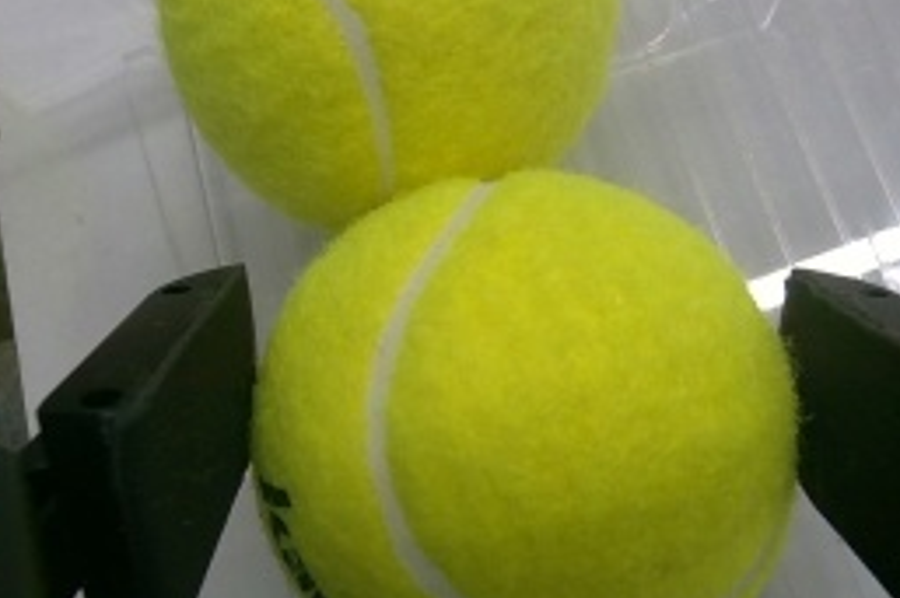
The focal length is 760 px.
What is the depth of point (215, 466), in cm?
9.0
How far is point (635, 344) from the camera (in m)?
0.079
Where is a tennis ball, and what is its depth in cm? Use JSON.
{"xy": [379, 78], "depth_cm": 9.1}
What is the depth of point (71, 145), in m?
0.159
